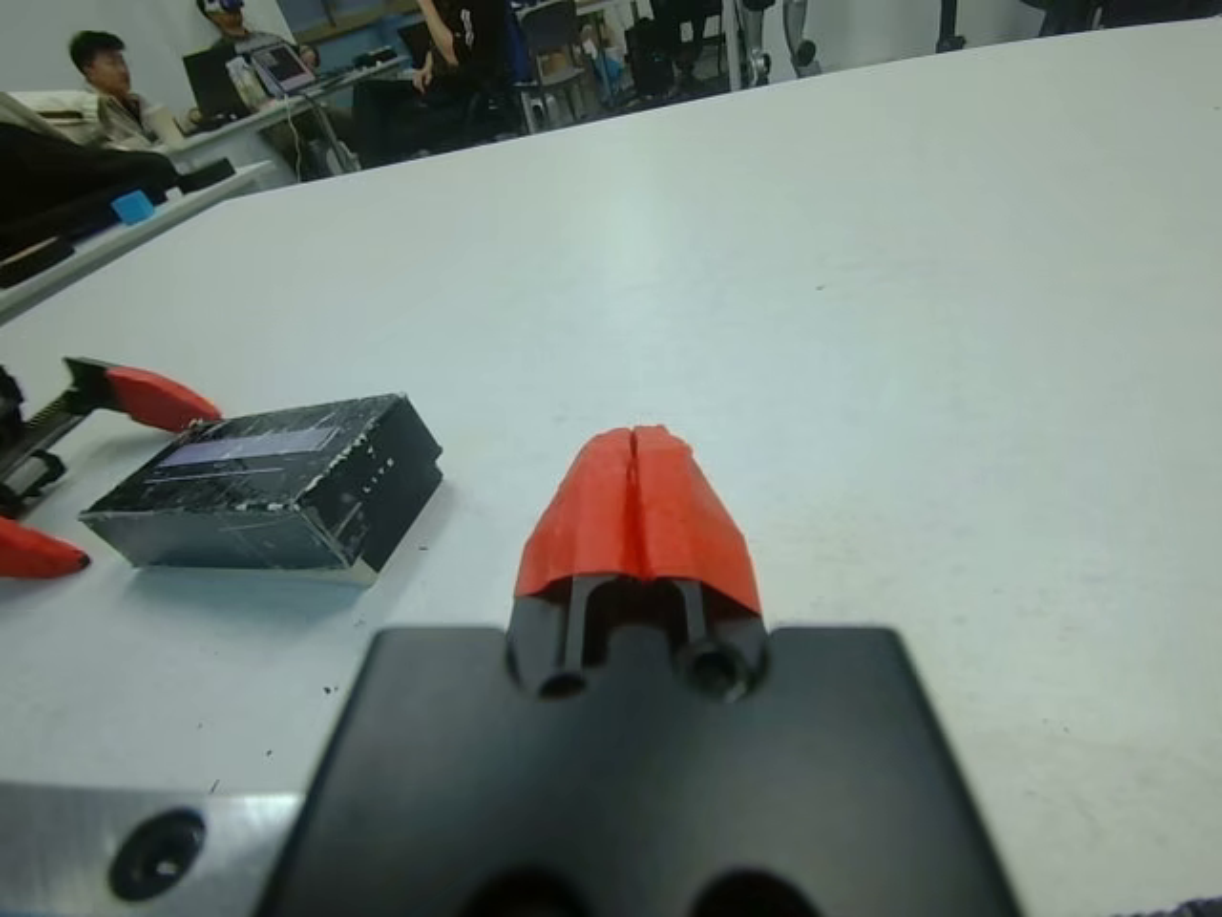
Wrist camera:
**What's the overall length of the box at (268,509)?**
12.1 cm

